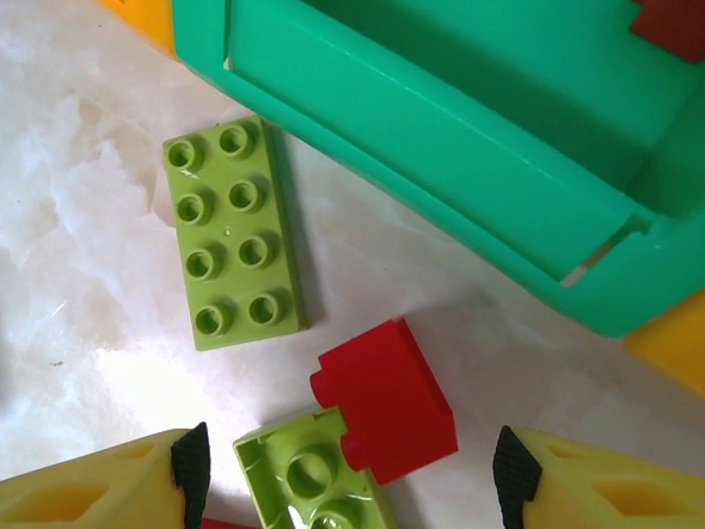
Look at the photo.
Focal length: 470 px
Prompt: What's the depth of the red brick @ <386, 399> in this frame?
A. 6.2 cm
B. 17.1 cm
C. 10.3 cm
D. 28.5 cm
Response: C

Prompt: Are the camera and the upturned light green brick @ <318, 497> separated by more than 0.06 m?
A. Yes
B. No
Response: A

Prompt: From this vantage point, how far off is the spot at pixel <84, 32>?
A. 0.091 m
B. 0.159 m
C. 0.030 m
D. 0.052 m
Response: B

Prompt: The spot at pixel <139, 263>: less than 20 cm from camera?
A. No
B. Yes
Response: B

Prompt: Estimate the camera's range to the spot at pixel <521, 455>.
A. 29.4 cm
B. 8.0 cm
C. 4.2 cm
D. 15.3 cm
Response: B

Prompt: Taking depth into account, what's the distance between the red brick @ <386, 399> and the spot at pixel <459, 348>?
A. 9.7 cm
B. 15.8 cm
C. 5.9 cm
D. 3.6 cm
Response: D

